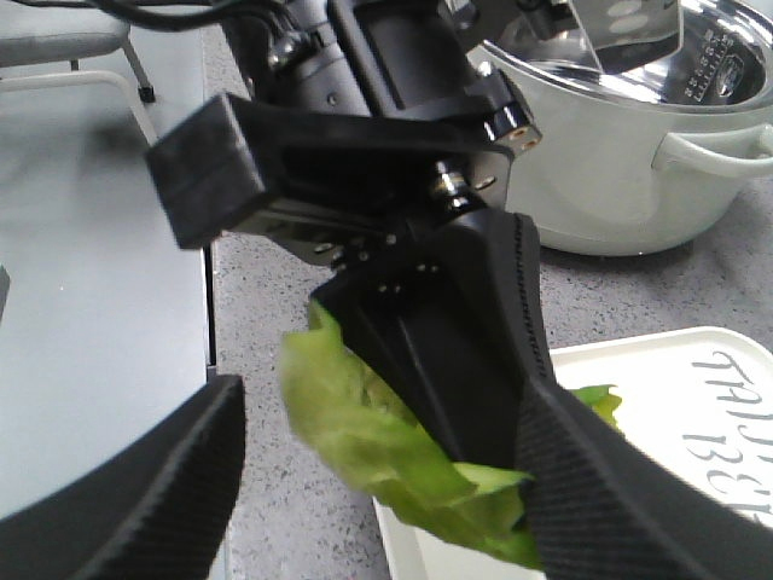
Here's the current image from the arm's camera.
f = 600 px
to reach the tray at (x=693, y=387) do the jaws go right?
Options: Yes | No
Yes
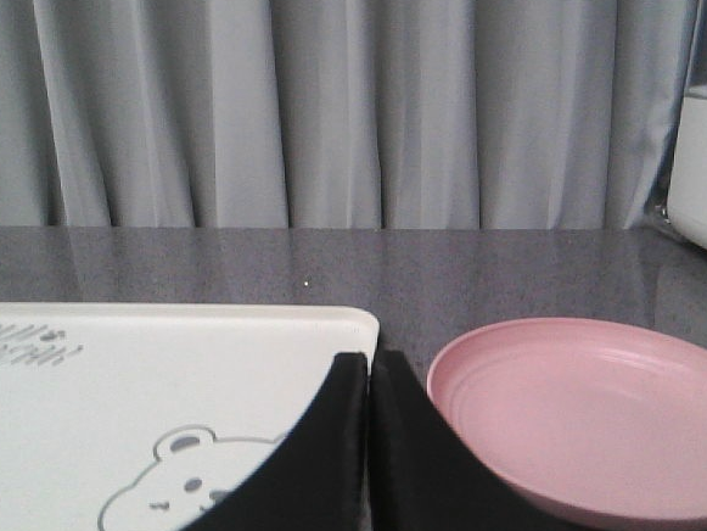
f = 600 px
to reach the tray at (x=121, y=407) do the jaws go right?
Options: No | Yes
No
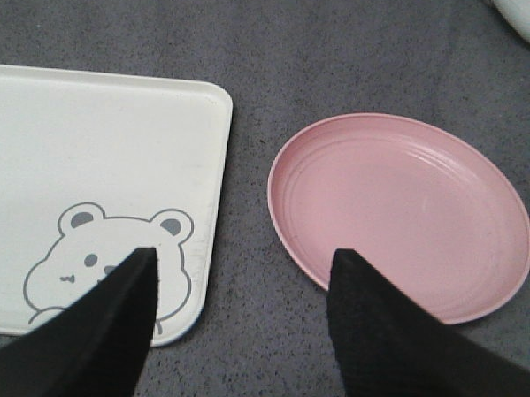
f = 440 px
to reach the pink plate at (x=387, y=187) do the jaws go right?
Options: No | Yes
Yes
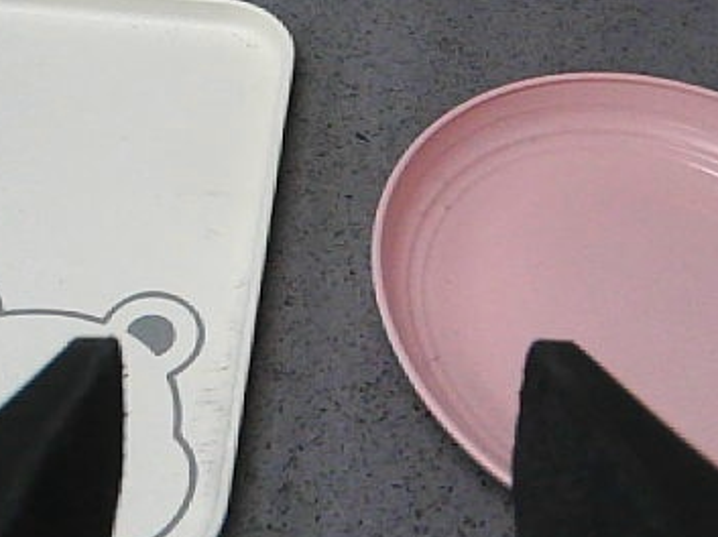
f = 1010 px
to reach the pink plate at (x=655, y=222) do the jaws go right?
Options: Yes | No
Yes
